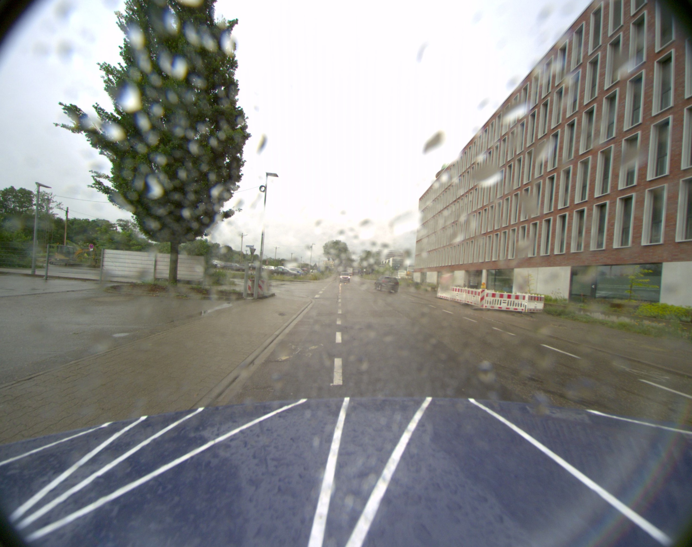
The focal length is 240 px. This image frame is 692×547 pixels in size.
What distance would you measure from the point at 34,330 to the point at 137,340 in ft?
7.76

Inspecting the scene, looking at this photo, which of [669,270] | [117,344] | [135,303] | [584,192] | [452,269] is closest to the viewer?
[117,344]

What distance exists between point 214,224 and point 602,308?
1948cm

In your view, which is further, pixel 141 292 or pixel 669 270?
pixel 669 270

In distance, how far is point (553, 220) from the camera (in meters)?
18.6

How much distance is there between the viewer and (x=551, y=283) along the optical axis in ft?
60.5

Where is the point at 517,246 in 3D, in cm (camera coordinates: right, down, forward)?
(1584, -279, 2267)

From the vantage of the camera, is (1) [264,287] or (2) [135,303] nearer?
(2) [135,303]

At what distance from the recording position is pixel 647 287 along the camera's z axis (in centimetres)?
1128

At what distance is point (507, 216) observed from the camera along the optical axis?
2474cm

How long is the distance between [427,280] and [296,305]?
40.0 metres

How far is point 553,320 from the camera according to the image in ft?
38.3

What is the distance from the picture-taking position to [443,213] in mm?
42634

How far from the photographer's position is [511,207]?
78.2 ft

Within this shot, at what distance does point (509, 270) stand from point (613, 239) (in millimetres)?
13843

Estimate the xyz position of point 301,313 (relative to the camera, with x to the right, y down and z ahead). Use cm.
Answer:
(-187, 149, 988)

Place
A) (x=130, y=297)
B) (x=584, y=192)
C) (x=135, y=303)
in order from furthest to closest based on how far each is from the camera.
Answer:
(x=584, y=192) > (x=130, y=297) > (x=135, y=303)

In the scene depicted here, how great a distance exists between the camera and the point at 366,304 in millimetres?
12028

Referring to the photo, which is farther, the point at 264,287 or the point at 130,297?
the point at 264,287

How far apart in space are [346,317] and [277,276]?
28356 millimetres

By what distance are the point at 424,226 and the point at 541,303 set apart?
137 feet

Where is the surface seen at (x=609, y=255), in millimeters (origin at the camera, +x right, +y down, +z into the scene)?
(15510, -1234, 14352)

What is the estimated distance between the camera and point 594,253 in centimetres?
1527
